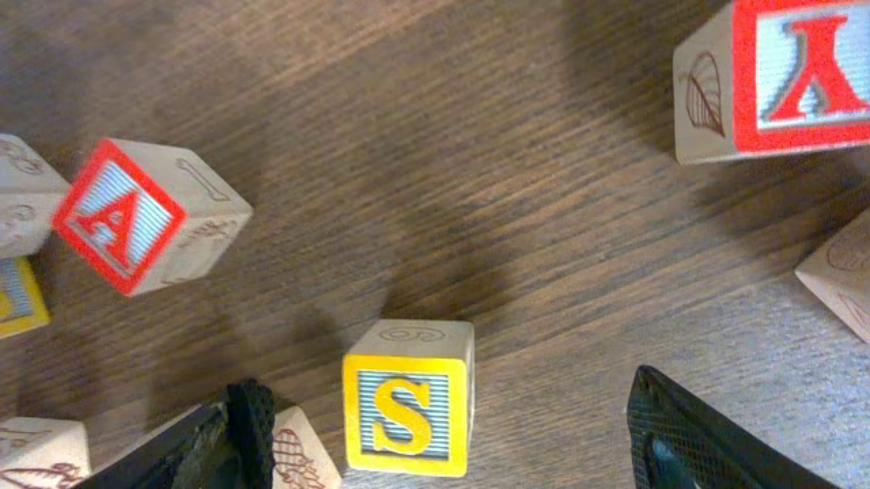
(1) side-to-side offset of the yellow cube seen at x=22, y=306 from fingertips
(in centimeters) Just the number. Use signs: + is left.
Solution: 14.1
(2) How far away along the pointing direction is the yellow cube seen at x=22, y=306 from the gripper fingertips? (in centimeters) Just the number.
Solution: 5.5
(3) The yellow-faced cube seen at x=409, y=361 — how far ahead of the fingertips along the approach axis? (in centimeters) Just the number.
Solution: 1.0
